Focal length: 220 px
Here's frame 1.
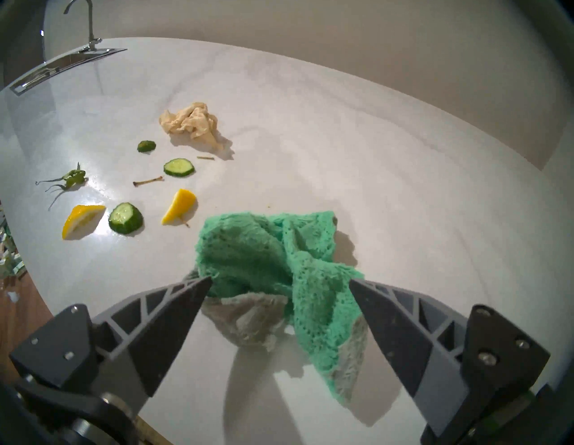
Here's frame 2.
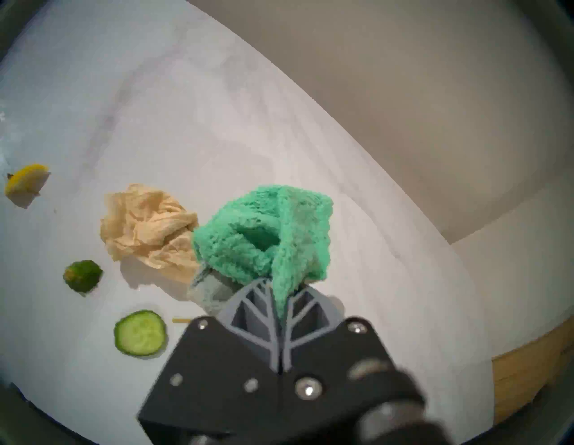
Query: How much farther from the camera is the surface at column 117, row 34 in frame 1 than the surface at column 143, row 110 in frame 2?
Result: 817 mm.
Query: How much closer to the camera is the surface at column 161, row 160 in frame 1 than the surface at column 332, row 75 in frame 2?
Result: 469 mm.
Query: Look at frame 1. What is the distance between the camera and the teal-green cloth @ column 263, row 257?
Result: 131 mm.
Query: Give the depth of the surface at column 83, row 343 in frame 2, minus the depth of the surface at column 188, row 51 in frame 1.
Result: -515 mm.
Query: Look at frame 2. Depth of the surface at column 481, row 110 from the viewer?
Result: 608 mm.
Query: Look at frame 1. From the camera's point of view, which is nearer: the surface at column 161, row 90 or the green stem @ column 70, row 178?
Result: The green stem @ column 70, row 178.
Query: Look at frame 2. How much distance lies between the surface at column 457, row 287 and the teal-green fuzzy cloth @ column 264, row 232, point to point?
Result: 690 mm.
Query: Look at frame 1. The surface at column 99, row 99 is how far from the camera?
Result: 324 mm.
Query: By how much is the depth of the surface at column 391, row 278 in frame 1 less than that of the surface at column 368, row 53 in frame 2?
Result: 456 mm.
